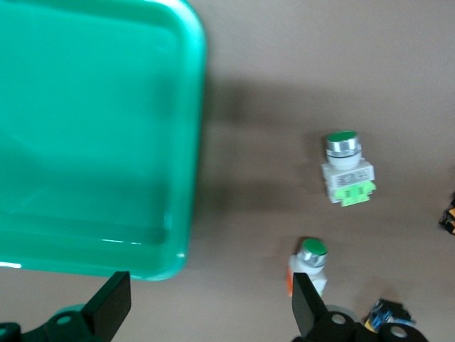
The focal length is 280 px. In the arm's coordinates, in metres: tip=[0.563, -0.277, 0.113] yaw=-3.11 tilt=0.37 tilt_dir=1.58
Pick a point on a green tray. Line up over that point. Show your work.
Green tray: pixel (102, 76)
Spot straight below the gripper: (219, 182)
Offset right in the picture ≈ -0.097 m
Offset up in the picture ≈ 0.102 m
Picture right, in the arm's axes = (cos(yaw), sin(yaw)) = (cos(-3.11), sin(-3.11)) = (-1.000, -0.032)
Picture up, in the arm's axes = (-sin(yaw), cos(yaw)) = (0.032, -1.000)
Move = offset right × picture right + offset up × picture up = -0.097 × (-1.000, -0.032) + 0.102 × (0.032, -1.000) = (0.100, -0.099) m
New position = tip + move = (0.563, -0.277) + (0.100, -0.099) = (0.663, -0.376) m
Distance to move = √(0.100² + (-0.099)²) = 0.141 m
Lined up already (within 0.02 m)? 0.141 ≥ 0.02, so no
